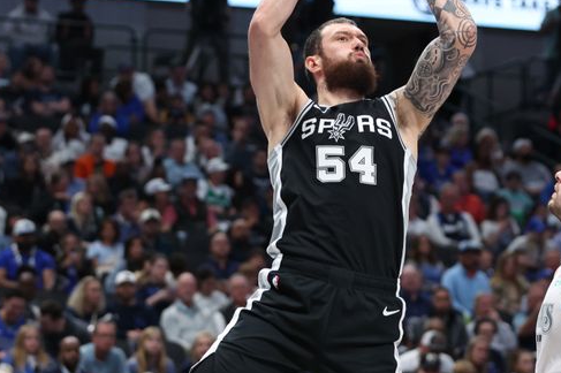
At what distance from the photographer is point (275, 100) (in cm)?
666

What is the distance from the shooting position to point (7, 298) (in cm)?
1394

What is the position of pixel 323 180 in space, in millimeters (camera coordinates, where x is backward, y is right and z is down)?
(-6499, 181, -27)

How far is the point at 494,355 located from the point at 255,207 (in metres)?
3.90

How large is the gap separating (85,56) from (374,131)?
1614cm

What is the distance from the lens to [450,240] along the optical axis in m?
18.6

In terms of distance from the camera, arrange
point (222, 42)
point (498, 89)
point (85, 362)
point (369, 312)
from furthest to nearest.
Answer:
1. point (498, 89)
2. point (222, 42)
3. point (85, 362)
4. point (369, 312)

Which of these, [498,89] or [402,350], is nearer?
[402,350]

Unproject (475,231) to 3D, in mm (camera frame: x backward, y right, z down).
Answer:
(-18707, 2383, 558)

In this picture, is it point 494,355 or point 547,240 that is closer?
point 494,355

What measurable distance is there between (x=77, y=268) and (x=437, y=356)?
12.2 ft

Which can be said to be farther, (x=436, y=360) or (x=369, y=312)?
(x=436, y=360)

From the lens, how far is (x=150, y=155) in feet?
61.2

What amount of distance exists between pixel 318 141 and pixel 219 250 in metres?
9.74

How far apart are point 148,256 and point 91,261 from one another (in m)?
0.57

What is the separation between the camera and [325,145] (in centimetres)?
653

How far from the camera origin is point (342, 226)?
21.0ft

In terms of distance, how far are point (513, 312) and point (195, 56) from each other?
24.6 ft

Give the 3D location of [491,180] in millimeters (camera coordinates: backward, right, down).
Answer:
(-20553, 2837, -84)

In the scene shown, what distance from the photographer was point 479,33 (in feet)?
88.3

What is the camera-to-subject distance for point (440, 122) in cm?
2328

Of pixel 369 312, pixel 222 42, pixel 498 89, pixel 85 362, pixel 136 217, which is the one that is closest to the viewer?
pixel 369 312

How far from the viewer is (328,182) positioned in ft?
21.3
